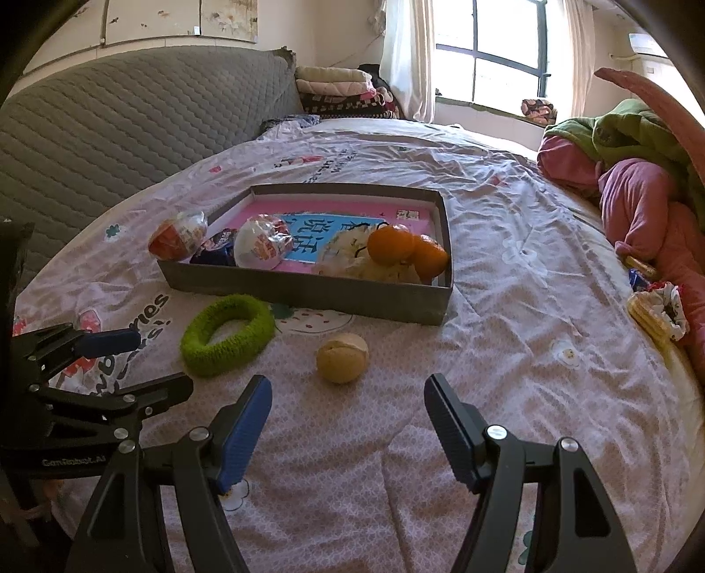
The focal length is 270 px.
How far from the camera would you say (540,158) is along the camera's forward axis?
618 mm

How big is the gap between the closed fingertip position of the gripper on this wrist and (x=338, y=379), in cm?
3.2

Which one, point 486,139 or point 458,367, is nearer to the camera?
point 458,367

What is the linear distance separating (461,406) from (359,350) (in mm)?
81

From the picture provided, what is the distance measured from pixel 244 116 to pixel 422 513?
4.741 feet

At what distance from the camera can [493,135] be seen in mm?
2027

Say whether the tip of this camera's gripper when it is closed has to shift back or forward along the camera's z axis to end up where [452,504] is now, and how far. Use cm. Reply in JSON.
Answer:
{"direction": "back", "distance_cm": 2.2}

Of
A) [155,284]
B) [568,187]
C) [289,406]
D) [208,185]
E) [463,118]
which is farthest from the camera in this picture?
[463,118]

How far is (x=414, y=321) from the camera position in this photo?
21.4cm

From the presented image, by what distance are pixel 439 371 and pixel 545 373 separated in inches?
3.61

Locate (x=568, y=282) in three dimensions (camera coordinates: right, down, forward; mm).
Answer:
(264, -31, 248)

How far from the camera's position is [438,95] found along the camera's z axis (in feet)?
6.500

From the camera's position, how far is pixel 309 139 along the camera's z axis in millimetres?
752

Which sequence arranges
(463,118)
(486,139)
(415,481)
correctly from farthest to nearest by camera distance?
1. (463,118)
2. (486,139)
3. (415,481)

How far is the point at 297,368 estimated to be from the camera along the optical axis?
0.179m

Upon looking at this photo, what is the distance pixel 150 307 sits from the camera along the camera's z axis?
9.31 inches

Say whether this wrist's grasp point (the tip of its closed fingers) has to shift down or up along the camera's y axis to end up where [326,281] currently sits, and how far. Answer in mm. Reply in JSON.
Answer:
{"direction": "up", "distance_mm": 57}

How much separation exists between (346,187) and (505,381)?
335 mm

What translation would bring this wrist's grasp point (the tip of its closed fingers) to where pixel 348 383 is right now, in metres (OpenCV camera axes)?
(-0.002, 0.011, 0.039)

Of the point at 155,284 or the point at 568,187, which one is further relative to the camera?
the point at 568,187

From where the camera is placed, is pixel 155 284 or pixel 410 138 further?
pixel 410 138

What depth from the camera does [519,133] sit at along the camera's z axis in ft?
6.251

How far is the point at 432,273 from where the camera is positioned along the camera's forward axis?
0.730 feet

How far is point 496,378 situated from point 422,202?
0.278 meters

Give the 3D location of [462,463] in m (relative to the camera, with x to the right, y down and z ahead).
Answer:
(0.035, 0.048, 0.068)

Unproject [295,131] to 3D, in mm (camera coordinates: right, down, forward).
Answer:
(-214, -697, 886)

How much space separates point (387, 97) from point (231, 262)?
2179 millimetres
